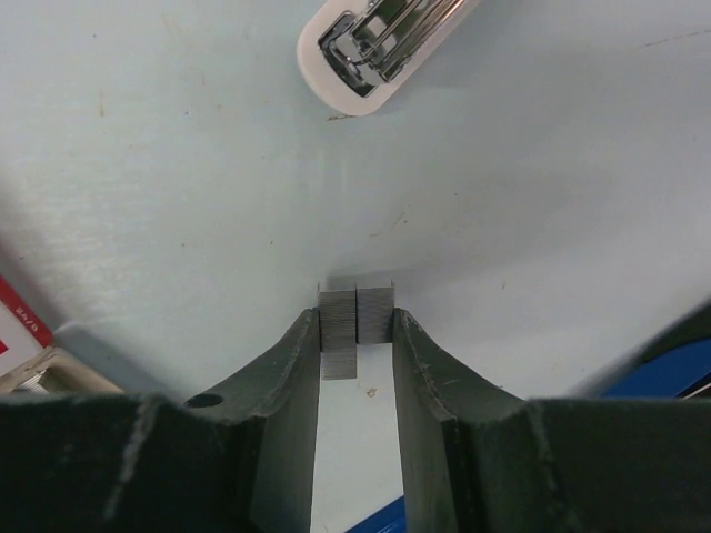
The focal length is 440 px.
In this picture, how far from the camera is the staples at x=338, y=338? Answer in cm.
14.8 centimeters.
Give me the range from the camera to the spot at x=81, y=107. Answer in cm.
11.4 centimeters.
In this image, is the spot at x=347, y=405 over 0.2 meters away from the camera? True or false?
False.
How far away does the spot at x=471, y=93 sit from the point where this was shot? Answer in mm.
142 millimeters.
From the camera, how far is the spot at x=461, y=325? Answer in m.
0.174 meters.
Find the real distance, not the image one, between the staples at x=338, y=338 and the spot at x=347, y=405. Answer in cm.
4.1 centimeters.
